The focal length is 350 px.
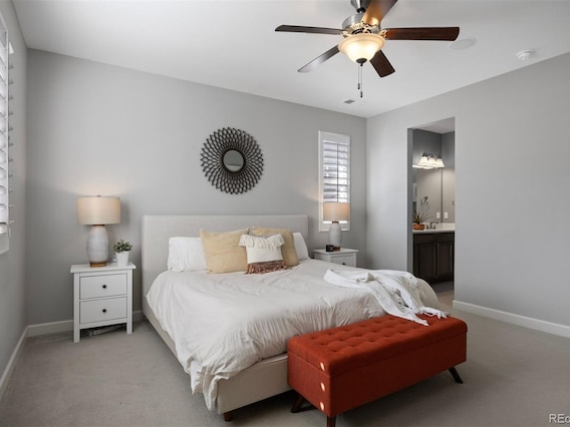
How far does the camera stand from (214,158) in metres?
4.29

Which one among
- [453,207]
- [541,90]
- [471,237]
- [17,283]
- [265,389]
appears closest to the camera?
[265,389]

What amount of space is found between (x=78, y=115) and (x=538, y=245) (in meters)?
4.84

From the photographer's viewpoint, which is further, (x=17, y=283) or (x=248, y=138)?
(x=248, y=138)

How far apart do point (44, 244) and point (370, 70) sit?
372 centimetres

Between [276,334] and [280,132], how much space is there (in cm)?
326

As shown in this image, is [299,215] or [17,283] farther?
[299,215]

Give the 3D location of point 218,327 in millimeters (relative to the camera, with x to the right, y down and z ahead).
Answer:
(-383, 656, 2043)

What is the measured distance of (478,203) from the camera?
13.5 ft

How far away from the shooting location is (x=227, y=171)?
4373 mm

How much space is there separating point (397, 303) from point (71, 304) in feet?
10.2

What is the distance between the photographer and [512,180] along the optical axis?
3787 mm

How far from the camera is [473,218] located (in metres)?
4.16

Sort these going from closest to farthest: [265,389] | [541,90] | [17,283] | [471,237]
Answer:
1. [265,389]
2. [17,283]
3. [541,90]
4. [471,237]

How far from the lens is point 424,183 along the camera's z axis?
639 centimetres

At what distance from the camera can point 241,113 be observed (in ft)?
14.7

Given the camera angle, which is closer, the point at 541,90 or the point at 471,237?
the point at 541,90

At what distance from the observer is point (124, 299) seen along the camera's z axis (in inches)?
135

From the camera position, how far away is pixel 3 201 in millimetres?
2300

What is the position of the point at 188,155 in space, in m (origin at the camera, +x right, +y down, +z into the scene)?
(-1.12, -0.67, 4.13)

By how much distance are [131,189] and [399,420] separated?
326 cm

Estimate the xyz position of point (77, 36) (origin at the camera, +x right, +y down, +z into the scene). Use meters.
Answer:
(-1.81, -1.55, 3.13)

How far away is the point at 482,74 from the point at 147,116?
3.72 m
